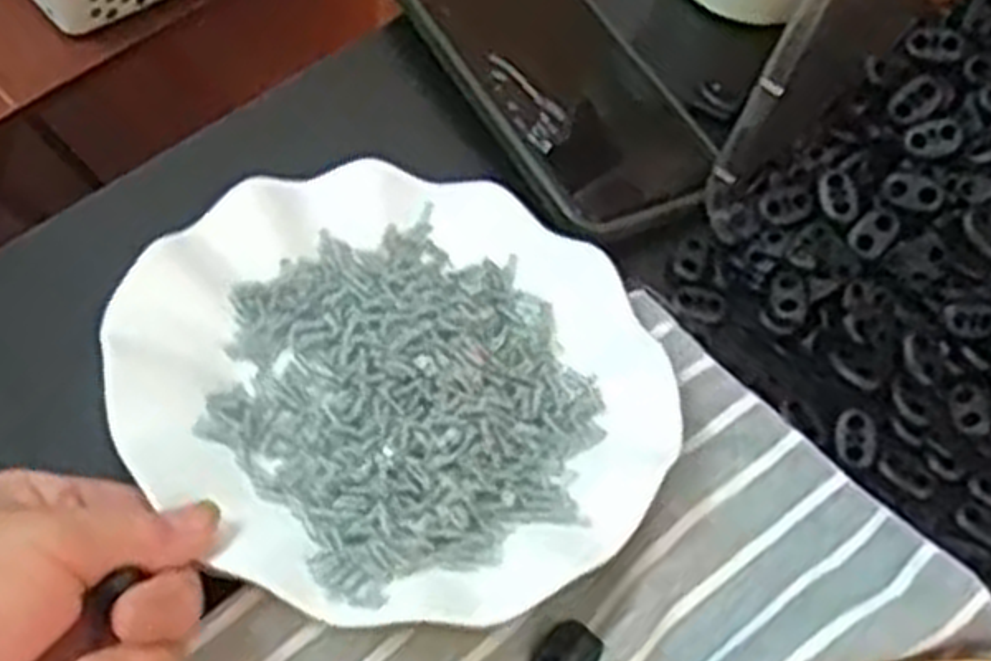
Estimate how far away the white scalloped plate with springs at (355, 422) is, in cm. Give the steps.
Edges: (103, 393), (680, 393)
Real size ≈ 19.6 cm
Apparent size = 680 - 103 = 577 px
Focal length ≈ 1300 px
Distance = focal length * real size / apparent size = 1300 * 19.6 / 577 = 44.2 cm
